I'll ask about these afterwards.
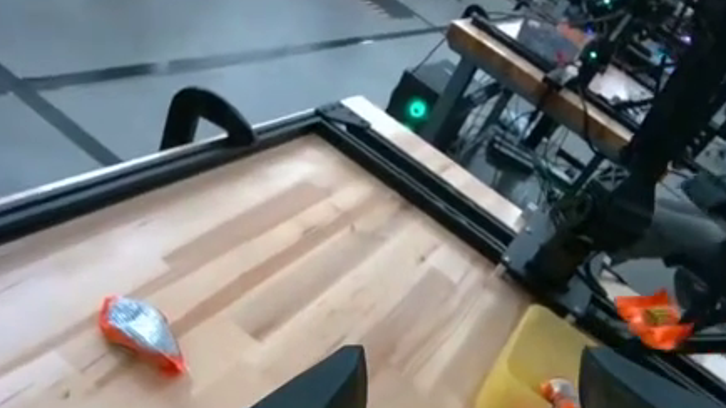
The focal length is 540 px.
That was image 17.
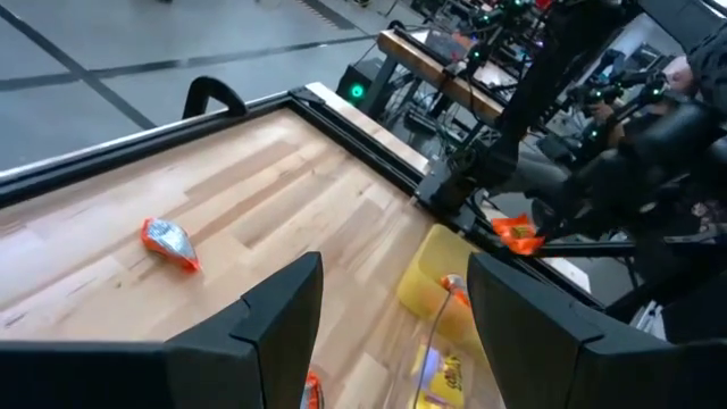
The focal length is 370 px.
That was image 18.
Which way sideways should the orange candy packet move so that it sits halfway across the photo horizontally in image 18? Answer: right
